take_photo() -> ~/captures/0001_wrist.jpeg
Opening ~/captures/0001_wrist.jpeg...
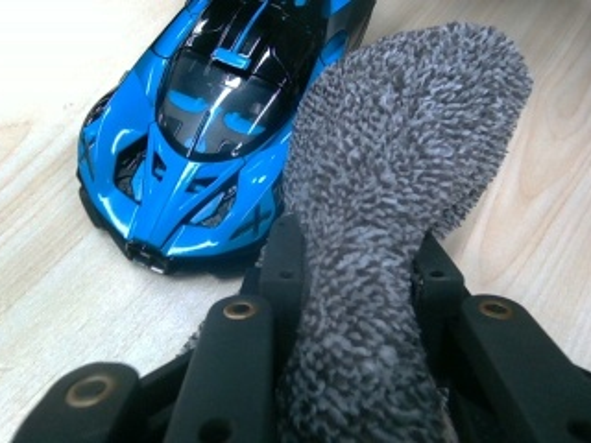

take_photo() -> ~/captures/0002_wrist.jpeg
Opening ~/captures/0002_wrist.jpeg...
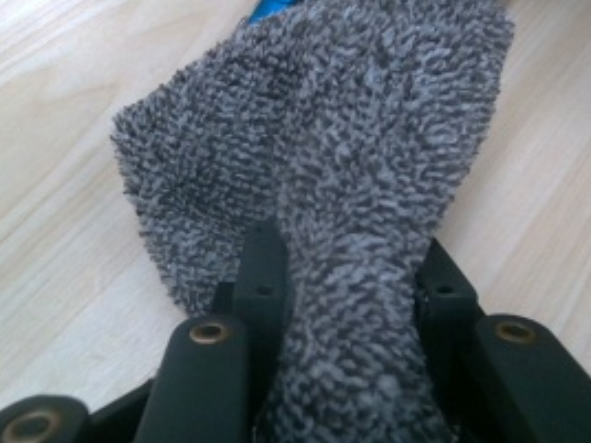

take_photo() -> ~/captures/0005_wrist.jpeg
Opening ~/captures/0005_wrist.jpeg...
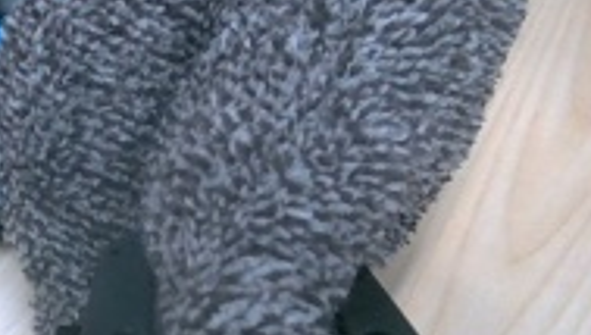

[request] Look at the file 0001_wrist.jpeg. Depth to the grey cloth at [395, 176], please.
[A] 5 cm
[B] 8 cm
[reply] B
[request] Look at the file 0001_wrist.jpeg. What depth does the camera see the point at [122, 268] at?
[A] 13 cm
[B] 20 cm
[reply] A
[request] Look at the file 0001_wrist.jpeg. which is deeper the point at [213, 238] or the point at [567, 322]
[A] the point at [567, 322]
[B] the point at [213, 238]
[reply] A
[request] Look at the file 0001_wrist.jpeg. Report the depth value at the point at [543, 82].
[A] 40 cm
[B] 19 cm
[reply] B
